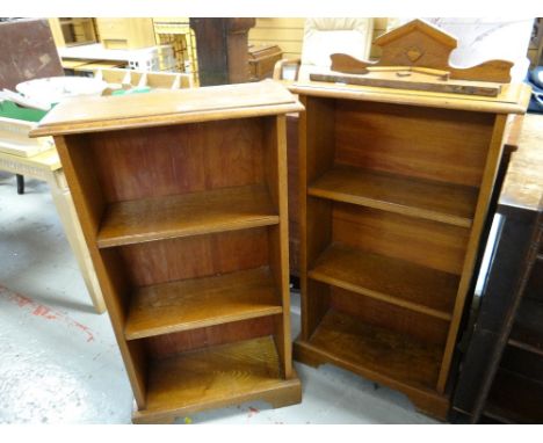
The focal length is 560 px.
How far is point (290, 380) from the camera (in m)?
1.814
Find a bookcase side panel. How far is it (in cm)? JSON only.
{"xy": [475, 241], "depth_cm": 144.5}
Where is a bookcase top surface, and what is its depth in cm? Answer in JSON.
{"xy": [167, 108], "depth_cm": 133.4}
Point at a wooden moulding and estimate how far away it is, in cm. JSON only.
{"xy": [419, 64], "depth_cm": 145.6}
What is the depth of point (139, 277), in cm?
176.5
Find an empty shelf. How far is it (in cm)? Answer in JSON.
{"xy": [186, 216], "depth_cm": 152.6}
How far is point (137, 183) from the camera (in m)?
1.592
